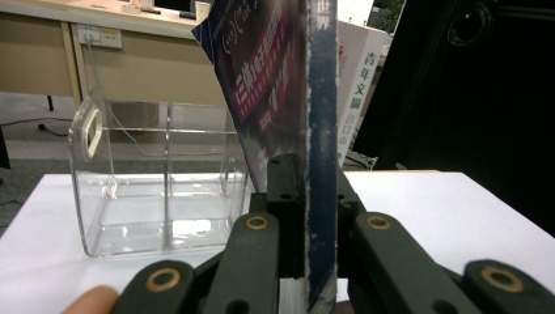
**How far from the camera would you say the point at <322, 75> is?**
Relative to the camera, the point at <322, 75> sits at a depth of 7 centimetres.

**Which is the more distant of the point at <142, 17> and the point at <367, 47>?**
Of the point at <142, 17> and the point at <367, 47>, the one sitting further away is the point at <142, 17>.

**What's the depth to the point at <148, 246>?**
Along the camera's viewing axis, the point at <148, 246> is 32 centimetres out.

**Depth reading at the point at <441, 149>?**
The range from the camera to the point at <441, 149> is 142 centimetres.

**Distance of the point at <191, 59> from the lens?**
By my estimate, the point at <191, 59> is 145 centimetres from the camera.

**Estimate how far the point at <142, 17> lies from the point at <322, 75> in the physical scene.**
In the real scene, the point at <322, 75> and the point at <142, 17> are separated by 152 centimetres, point to point.

